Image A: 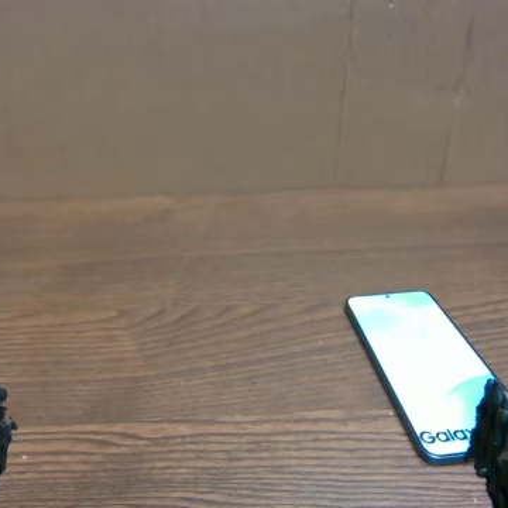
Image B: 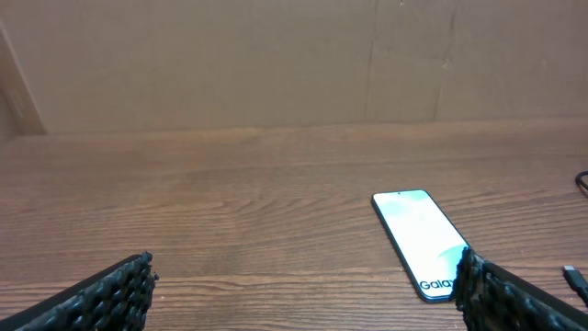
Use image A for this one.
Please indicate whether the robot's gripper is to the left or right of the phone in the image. left
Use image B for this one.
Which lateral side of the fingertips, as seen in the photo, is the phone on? right
